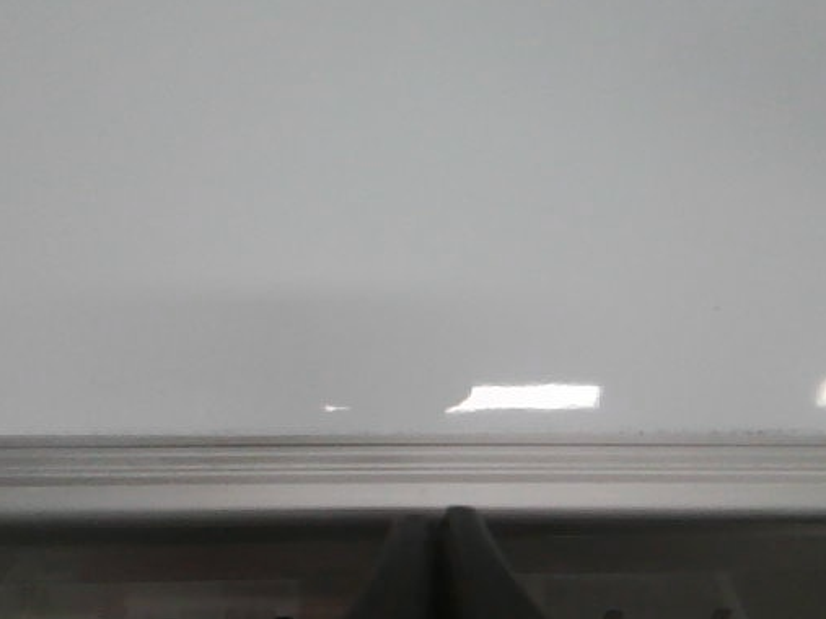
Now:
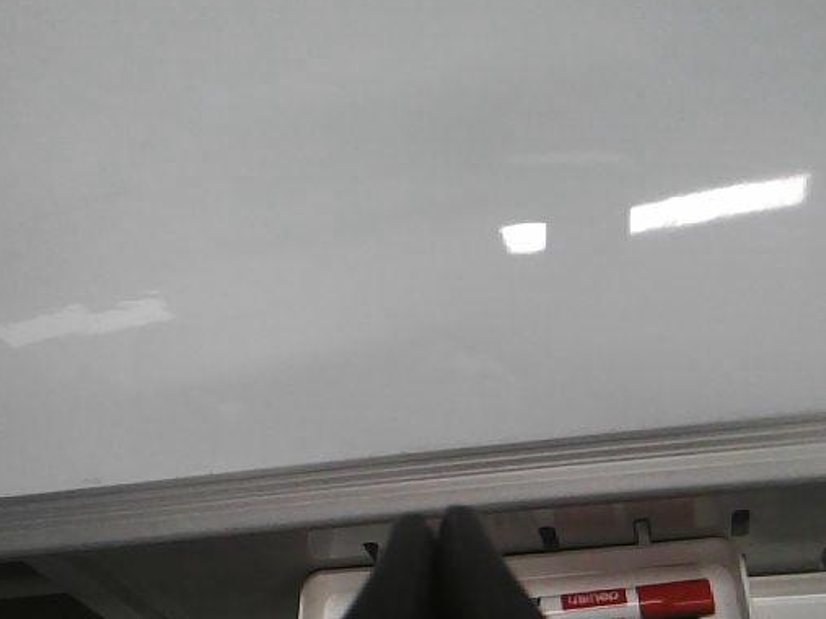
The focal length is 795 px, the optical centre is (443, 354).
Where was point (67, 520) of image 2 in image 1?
out of view
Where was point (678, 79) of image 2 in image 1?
[487, 111]
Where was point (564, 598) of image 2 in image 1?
out of view
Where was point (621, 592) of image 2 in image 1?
out of view
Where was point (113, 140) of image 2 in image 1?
out of view
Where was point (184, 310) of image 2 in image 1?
out of view
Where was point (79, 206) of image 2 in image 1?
out of view
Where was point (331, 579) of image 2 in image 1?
out of view
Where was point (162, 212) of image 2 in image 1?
out of view
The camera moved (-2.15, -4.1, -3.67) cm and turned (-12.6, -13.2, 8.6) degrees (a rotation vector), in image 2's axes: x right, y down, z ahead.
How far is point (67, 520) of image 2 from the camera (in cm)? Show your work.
Match in image 1: out of view, so can't triangulate
Estimated depth ~ 24.9 cm
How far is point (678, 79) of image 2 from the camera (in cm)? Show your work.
Match in image 1: (487, 111)
Lens distortion: small
Corrected for the turn = (487, 111) rotated by (12.6, 13.2, -8.6) degrees = (634, -131)
Shift in y = -131 - 79 = -210 px
Pixels from centre = -131 - 354 = -485 px
Depth = (focal length * move down - pixels from centre * move ahead) / shift = (795 * (-4.1) - (-485) * (-3.67)) / (-210) = (-3259.5 - 1779.95) / (-210) = -5039.45 / (-210) = 24.0 cm
